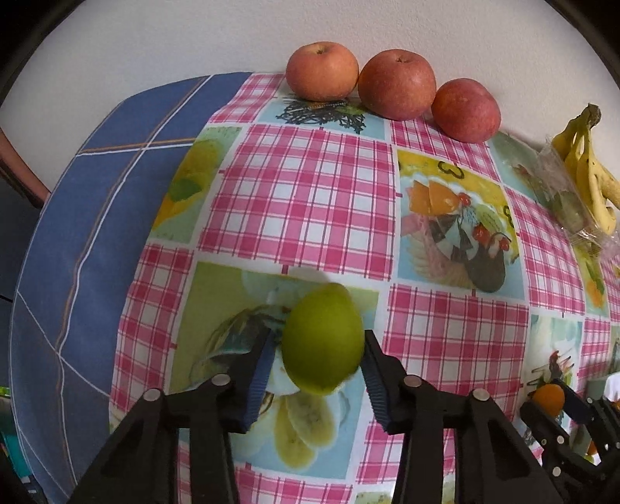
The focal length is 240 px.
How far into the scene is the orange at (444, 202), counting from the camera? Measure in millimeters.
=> 155
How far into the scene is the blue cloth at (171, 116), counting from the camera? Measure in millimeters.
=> 198
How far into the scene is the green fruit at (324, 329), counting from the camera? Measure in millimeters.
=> 98
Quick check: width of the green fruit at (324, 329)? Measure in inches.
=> 1.6
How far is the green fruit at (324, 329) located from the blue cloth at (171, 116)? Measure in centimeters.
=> 28.8
